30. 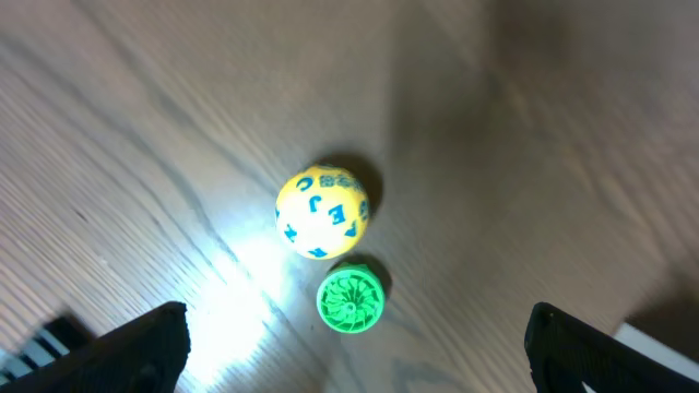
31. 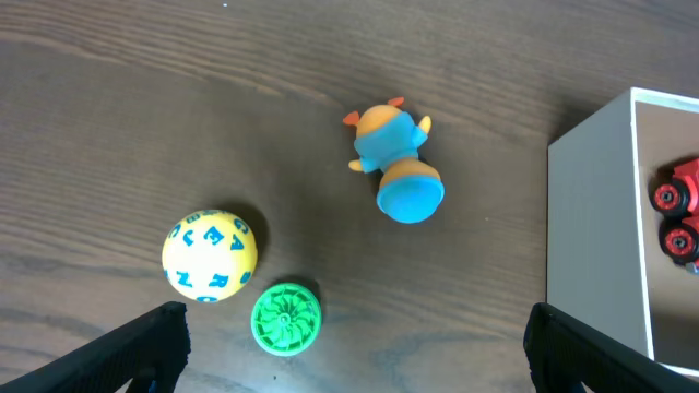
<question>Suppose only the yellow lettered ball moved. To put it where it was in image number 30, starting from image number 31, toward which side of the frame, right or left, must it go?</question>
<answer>Right.</answer>
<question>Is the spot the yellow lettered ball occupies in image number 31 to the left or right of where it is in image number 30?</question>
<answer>Left.</answer>
